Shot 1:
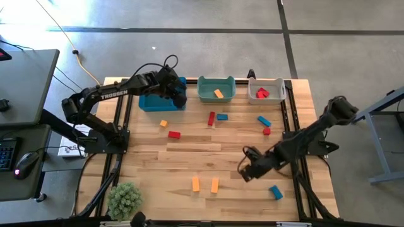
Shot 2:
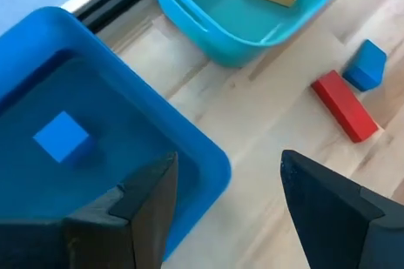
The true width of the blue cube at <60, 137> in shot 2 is 0.04 m.
